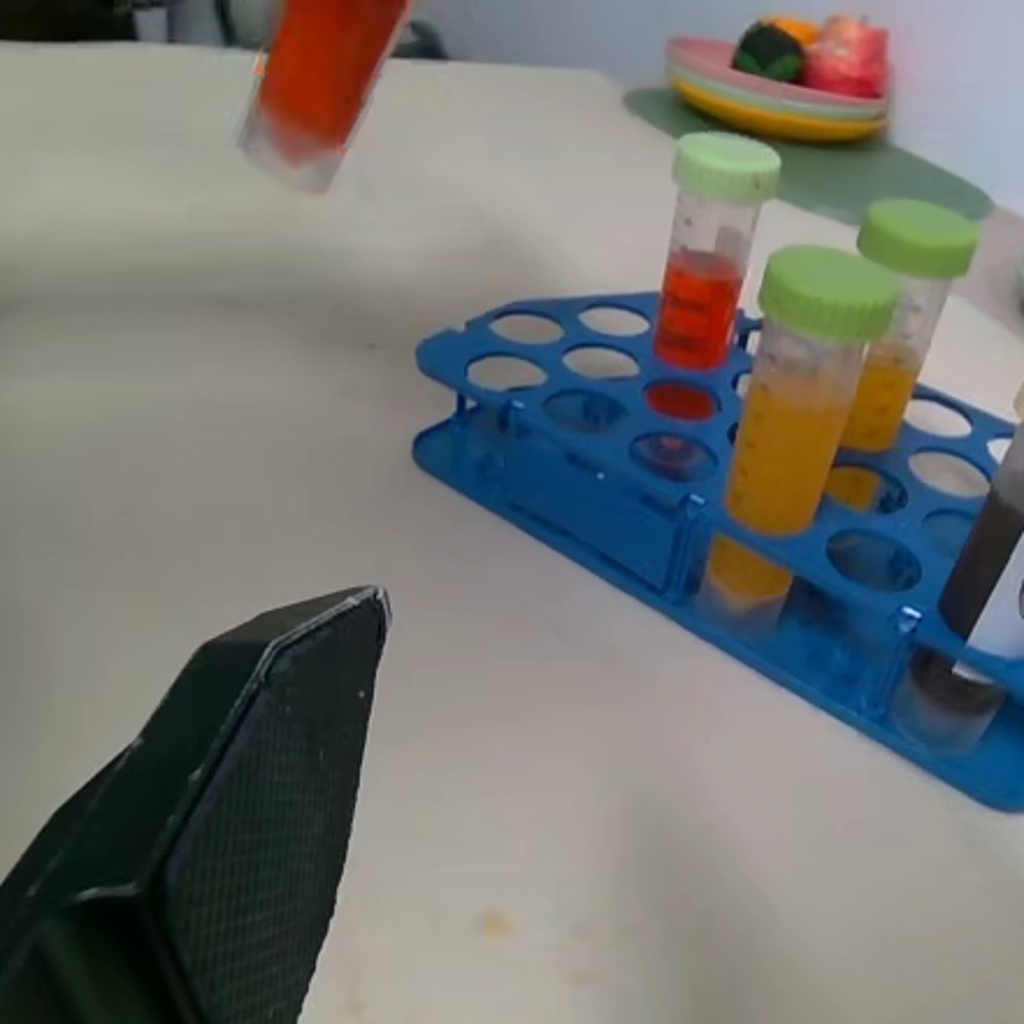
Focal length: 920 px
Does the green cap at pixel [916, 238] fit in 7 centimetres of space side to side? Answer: Yes.
